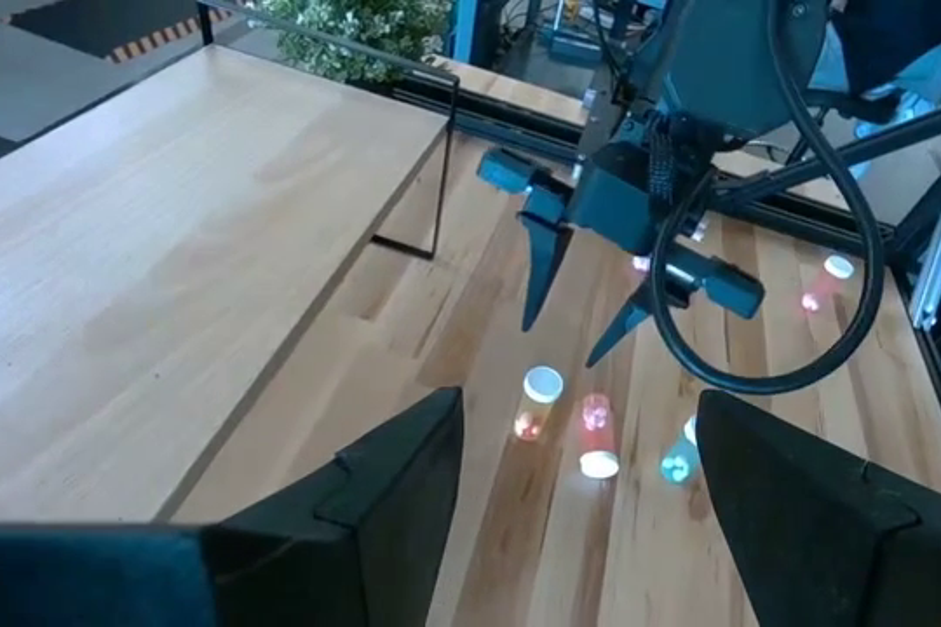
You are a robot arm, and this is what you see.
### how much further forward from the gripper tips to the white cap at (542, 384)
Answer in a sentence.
The gripper's remaining advance to be level with the white cap at (542, 384) is 25.7 centimeters.

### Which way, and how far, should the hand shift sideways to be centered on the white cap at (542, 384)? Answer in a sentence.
The horizontal offset in the image from the tool tip to the white cap at (542, 384) is 0.9 centimeters left.

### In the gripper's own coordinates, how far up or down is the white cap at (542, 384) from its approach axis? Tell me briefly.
Move 12.2 centimeters down.

